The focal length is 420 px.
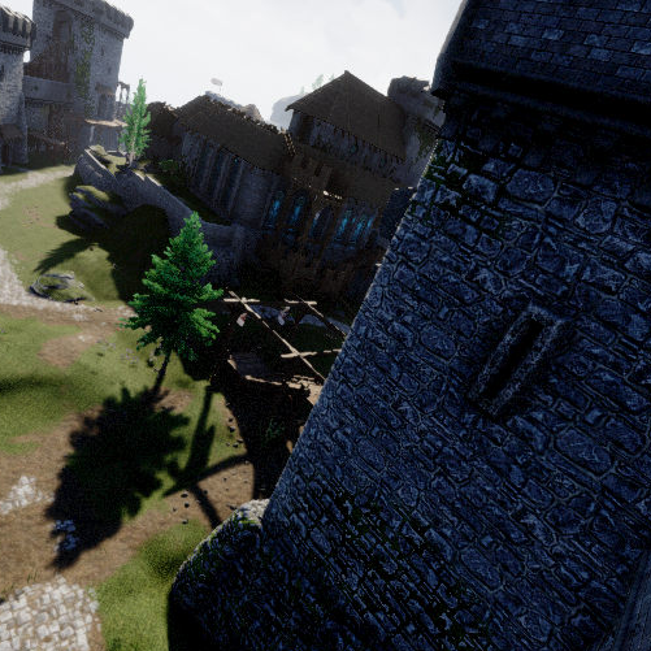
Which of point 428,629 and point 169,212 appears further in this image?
point 169,212

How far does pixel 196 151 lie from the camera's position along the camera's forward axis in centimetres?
4657

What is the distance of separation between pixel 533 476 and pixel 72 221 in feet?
176

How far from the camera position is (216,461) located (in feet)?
74.8

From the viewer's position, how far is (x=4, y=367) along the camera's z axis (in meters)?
23.0

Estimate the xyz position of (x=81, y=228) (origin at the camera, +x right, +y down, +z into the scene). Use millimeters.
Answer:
(-27702, -10882, 47025)

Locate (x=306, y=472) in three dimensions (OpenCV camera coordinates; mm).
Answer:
(-626, 4592, 12626)

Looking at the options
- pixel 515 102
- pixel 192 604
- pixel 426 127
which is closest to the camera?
pixel 515 102

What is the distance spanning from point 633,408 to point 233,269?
3804 cm

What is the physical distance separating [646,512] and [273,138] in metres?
41.2

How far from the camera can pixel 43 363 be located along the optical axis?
2450 centimetres

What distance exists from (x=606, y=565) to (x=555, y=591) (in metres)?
1.18

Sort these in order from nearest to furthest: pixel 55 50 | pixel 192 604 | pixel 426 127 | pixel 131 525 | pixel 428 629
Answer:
pixel 428 629 < pixel 192 604 < pixel 131 525 < pixel 426 127 < pixel 55 50

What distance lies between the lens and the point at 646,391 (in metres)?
7.10

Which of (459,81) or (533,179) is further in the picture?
(459,81)

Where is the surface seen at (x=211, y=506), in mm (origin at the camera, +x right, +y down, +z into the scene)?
(-5764, 9093, 20101)

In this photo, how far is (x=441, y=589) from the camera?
9.60 meters

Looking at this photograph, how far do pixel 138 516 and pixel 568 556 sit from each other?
17532 mm

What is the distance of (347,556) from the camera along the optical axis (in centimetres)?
1154

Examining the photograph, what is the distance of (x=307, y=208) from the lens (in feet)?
140

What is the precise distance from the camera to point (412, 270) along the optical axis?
1008 cm

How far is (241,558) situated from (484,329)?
1155cm
